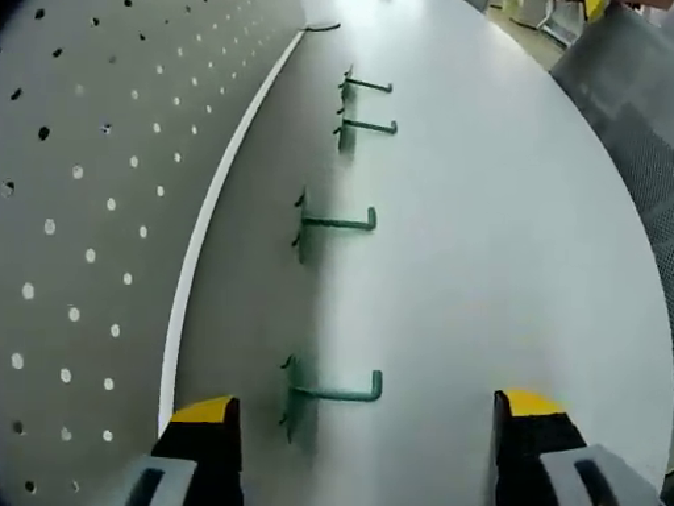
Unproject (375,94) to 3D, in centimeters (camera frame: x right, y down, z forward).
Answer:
(3.2, -14.5, 22.3)

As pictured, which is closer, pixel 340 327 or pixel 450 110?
pixel 340 327

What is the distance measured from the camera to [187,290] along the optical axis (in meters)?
0.16

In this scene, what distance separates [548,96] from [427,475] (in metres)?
0.36

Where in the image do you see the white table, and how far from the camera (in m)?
[494,237], 0.144 m

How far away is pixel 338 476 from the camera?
0.10m

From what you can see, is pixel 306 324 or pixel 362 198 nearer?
pixel 306 324

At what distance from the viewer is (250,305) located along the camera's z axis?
0.15 meters

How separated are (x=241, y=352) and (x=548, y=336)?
166 millimetres

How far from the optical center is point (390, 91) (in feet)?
0.73

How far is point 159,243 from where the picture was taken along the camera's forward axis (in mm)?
134

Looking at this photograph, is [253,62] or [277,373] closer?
[277,373]

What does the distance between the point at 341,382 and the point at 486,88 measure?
28.8 cm

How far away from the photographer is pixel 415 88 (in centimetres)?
22.2

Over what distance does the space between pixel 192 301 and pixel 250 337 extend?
0.05 meters

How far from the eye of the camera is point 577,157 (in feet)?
0.54

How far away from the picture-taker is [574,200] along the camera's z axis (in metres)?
0.15

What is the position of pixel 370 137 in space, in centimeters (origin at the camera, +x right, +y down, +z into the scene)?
(2.3, -8.6, 19.4)
